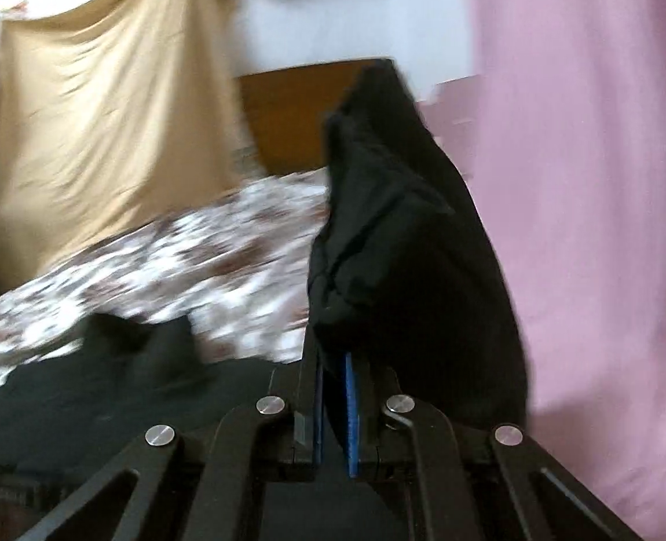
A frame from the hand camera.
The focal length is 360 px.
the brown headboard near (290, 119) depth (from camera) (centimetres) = 142.3
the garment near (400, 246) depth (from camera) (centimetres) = 9.5
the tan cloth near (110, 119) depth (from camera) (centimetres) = 105.1
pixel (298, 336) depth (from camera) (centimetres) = 53.2
